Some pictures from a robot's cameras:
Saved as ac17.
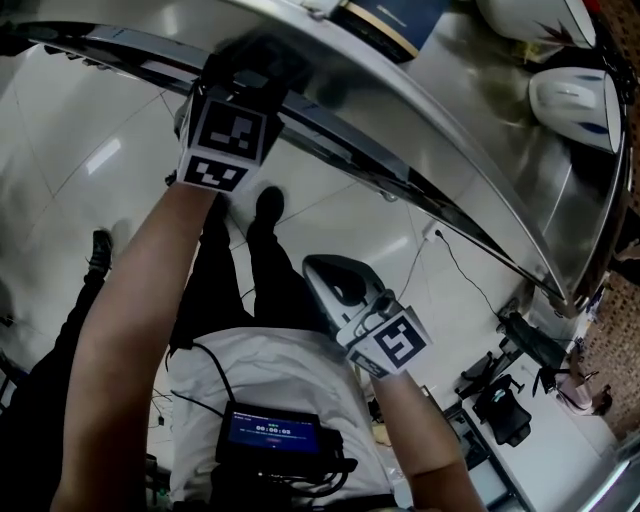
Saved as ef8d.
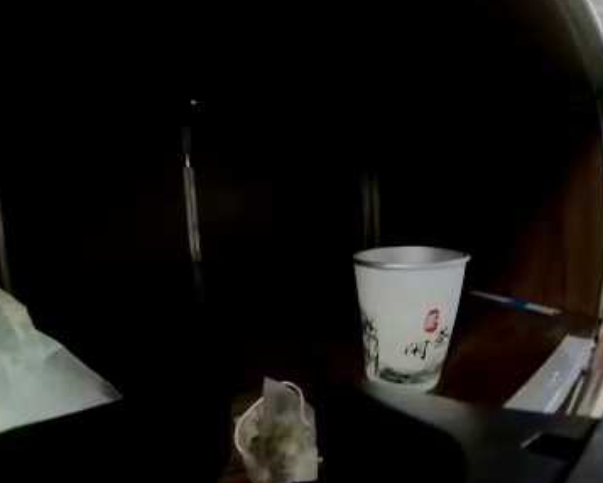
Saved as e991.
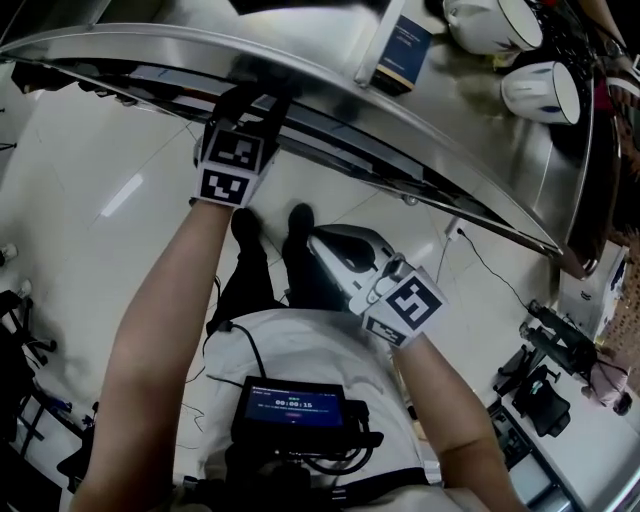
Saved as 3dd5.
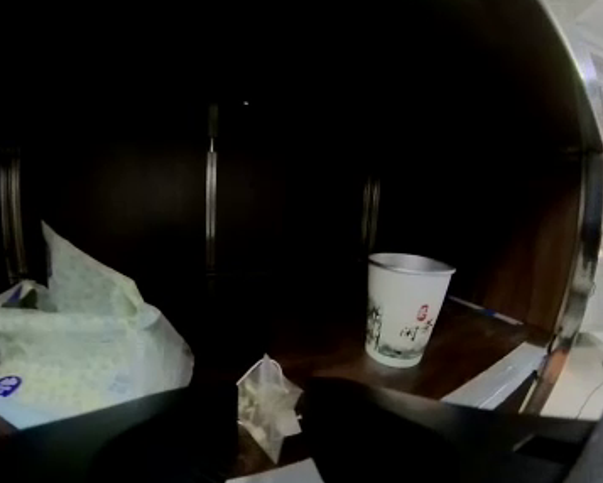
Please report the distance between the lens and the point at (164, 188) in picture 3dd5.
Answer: The camera is 373 mm from the point at (164, 188) in picture 3dd5.
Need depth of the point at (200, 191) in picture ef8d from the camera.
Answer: The point at (200, 191) in picture ef8d sits about 357 mm away.
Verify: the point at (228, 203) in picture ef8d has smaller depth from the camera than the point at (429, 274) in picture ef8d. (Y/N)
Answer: N.
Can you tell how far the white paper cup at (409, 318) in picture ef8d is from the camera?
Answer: Roughly 129 mm.
